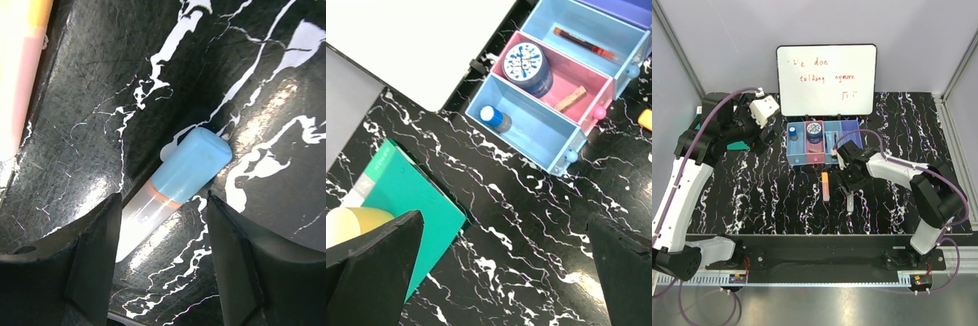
Question: Quick sanity check: is the bins at (537, 134) closer than 0.8 m to the end effector tips?
Answer: yep

